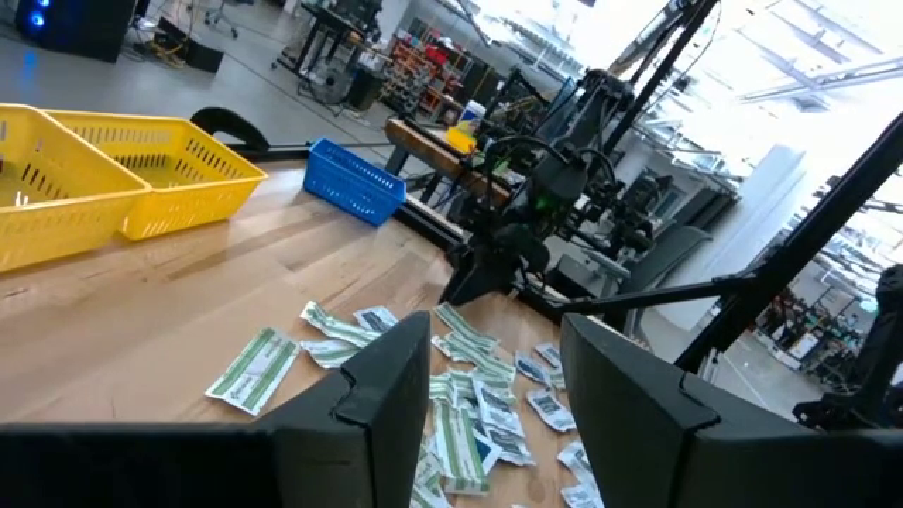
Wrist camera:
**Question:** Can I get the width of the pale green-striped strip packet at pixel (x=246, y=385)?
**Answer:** ~0.034 metres.

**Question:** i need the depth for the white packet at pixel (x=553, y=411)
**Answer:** ~0.496 metres.

